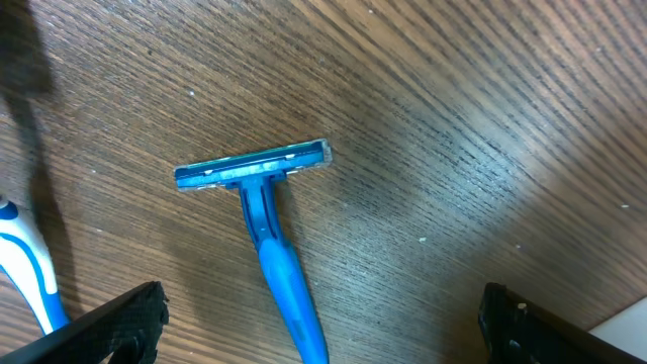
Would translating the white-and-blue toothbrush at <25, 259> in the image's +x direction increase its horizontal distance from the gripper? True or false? False
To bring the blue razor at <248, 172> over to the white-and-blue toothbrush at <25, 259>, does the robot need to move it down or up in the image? down
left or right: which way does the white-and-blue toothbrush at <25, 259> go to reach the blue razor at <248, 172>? right
